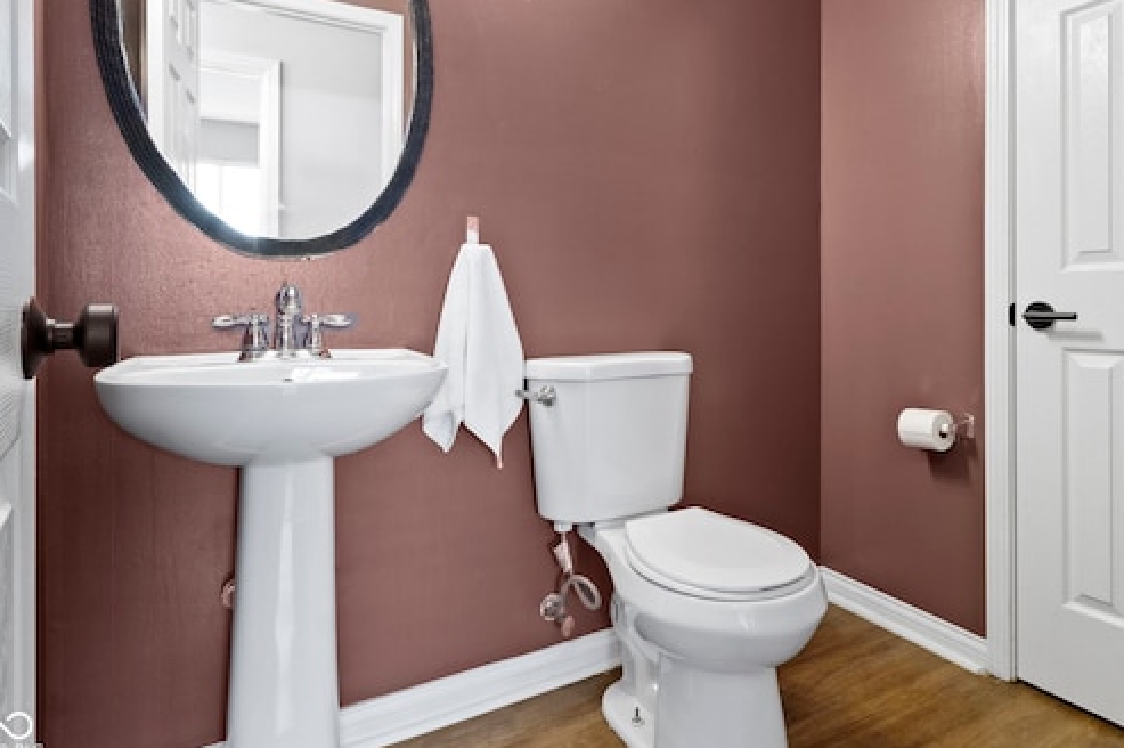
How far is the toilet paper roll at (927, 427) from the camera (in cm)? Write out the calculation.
Edges: (896, 430), (958, 430)
True span ≈ 16.1 cm
Span in the image = 958 − 896 = 62 px
Focal length ≈ 740 px
Distance = focal length × true span / span in the image = 740 × 16.1 / 62 = 192.2 cm
